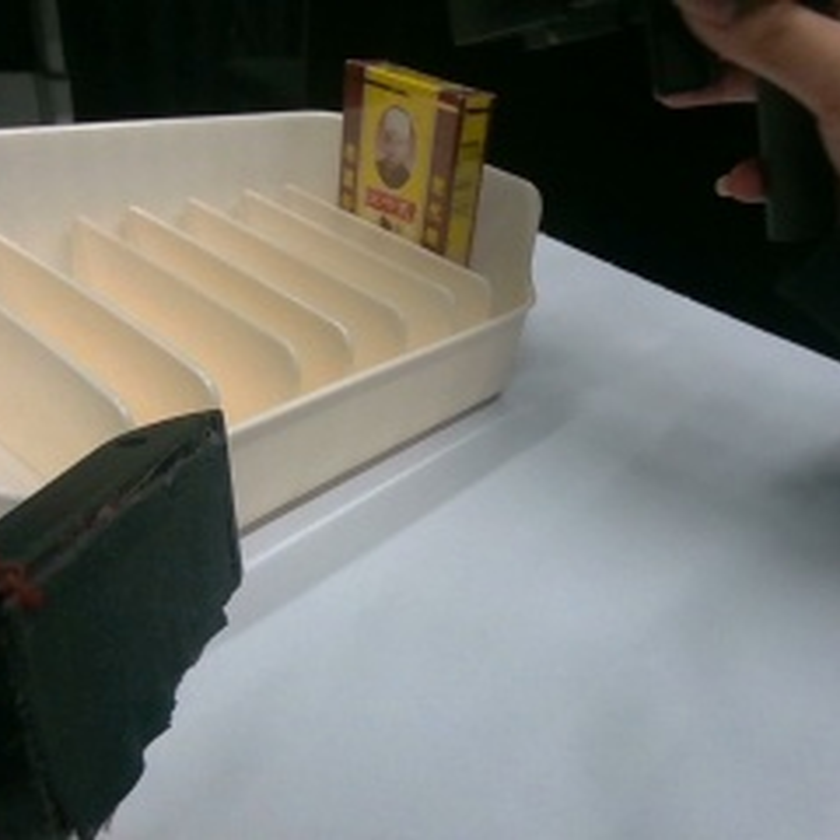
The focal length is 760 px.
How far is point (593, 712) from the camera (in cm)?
21.9
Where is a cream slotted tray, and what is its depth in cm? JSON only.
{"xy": [64, 285], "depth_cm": 23.9}
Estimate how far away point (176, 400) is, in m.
0.221
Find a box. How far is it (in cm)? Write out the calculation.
Pixel: (414, 113)
Edge pixels: (396, 233), (422, 74)
Span in pixels = √((422 - 396)² + (233 - 74)²) = 161 px
Physical span ≈ 6.4 cm
Depth = focal length · physical span / span in pixels = 760 · 6.4 / 161 = 30.2 cm
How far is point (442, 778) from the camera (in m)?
0.193
